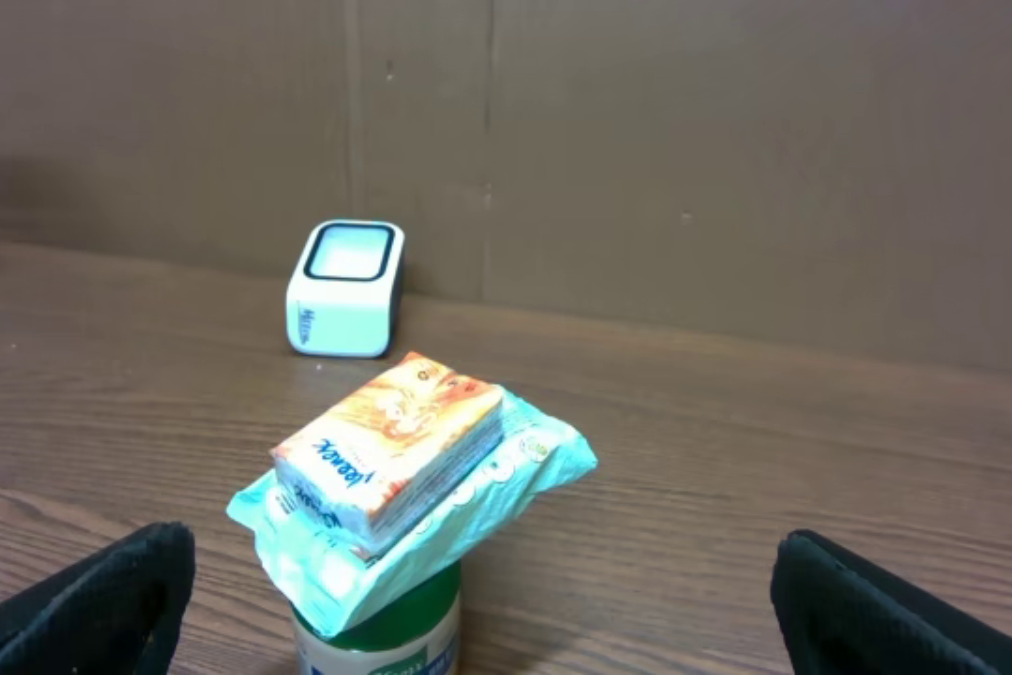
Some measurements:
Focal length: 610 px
1. If a sensor reports each object's distance from the lens in meters, which reading would be higher, the white barcode scanner or the packet at (338, 582)?
the white barcode scanner
2. Is the pixel column number of the white barcode scanner lower than that of the image's centre column?
yes
